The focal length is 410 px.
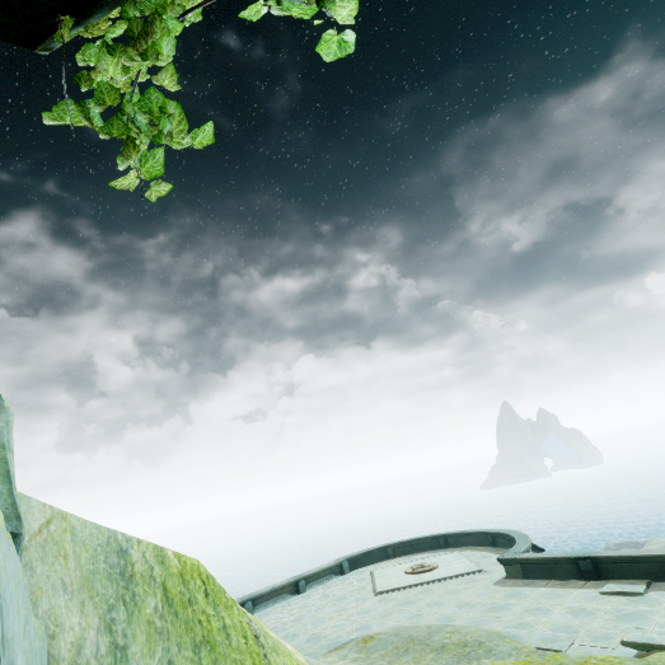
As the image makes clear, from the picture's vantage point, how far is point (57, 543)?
4.01 m

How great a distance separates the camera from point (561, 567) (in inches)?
712

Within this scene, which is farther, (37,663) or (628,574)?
(628,574)

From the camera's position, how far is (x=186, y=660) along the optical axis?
4.15 meters

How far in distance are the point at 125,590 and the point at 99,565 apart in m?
0.36

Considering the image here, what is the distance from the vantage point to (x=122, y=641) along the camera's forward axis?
388cm

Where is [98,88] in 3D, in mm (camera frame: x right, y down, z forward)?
(-974, -1019, 1599)

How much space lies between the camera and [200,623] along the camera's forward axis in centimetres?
449

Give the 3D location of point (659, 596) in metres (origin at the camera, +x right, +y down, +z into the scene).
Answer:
(10.80, 8.69, 14.42)

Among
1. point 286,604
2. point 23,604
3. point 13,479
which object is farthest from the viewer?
point 286,604

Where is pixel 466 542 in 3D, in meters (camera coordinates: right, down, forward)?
(8.75, 13.75, 28.16)

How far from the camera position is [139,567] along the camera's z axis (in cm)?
444

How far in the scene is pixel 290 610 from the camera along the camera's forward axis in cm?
2191

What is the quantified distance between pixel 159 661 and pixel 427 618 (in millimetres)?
16086

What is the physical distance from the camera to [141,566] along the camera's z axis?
4468 millimetres

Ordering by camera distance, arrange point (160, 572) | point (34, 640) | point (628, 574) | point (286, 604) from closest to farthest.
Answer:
point (34, 640) < point (160, 572) < point (628, 574) < point (286, 604)

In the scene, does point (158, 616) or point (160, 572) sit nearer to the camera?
point (158, 616)

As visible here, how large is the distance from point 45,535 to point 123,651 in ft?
4.28

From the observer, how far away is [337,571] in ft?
89.7

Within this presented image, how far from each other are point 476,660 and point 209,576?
33.2 feet

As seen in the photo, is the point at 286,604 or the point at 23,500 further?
the point at 286,604

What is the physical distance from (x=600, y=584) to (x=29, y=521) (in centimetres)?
1988

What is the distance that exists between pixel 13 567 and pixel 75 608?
159cm
